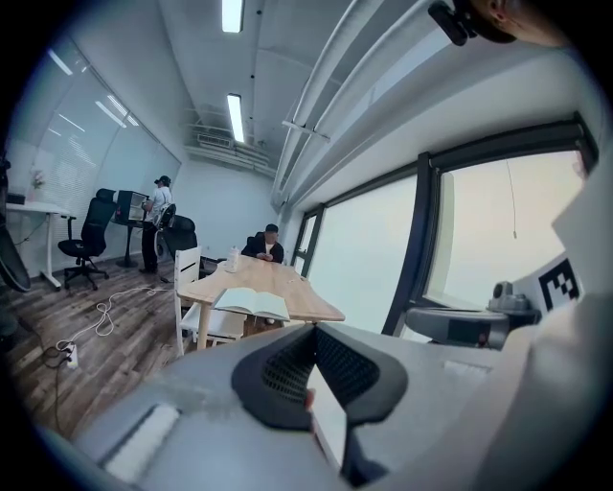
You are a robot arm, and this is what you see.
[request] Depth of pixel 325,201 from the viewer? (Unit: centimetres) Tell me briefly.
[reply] The camera sees pixel 325,201 at a depth of 206.7 cm.
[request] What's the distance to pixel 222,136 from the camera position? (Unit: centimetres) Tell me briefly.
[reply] The depth of pixel 222,136 is 260.1 cm.
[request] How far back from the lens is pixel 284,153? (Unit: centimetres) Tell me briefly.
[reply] Relative to the camera, pixel 284,153 sits at a depth of 143.8 cm.
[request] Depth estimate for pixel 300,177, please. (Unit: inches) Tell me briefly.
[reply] Looking through the camera, pixel 300,177 is about 91.3 in away.
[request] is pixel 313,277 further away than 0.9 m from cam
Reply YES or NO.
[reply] YES
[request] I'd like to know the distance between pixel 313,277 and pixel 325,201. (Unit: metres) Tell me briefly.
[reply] The distance from pixel 313,277 to pixel 325,201 is 1.113 m.
